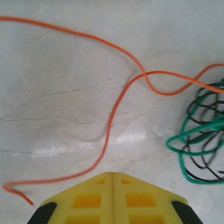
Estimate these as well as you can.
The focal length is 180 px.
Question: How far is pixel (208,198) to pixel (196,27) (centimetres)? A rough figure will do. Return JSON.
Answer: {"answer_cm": 17}

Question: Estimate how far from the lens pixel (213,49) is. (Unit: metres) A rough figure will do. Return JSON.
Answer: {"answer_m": 0.13}

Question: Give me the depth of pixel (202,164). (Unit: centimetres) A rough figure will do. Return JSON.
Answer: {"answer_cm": 17}

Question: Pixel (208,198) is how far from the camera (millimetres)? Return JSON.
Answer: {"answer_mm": 188}

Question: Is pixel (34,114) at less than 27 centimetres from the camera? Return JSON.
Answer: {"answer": true}

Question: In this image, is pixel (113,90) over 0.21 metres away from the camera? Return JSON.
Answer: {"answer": false}

